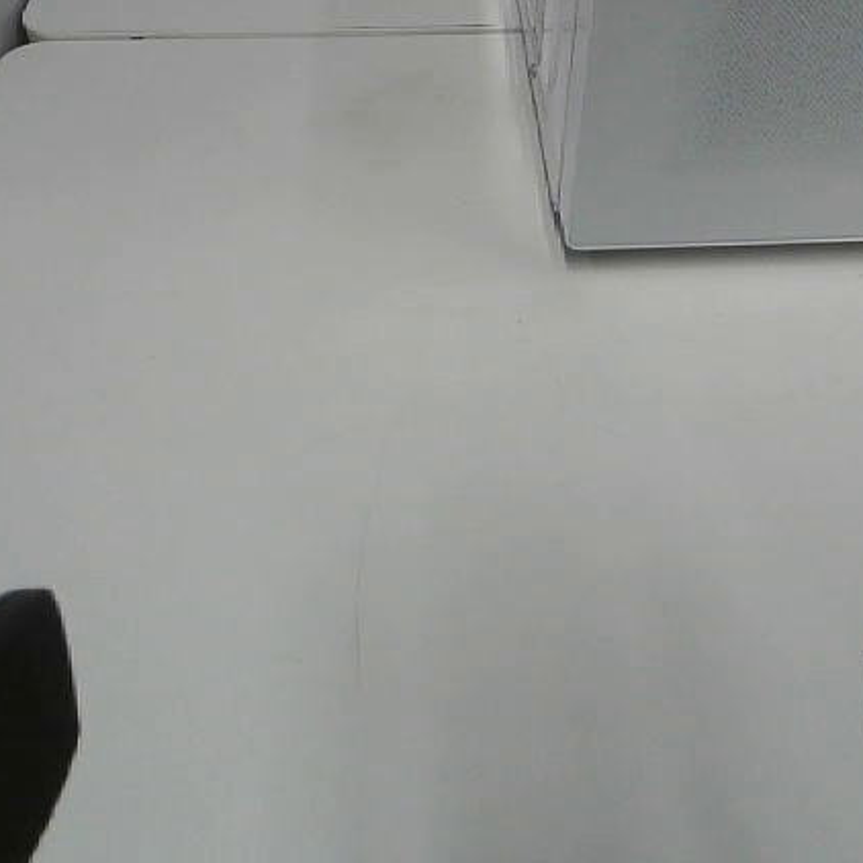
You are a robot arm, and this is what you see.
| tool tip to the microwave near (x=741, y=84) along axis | 0.36 metres |
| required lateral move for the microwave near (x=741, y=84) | right |
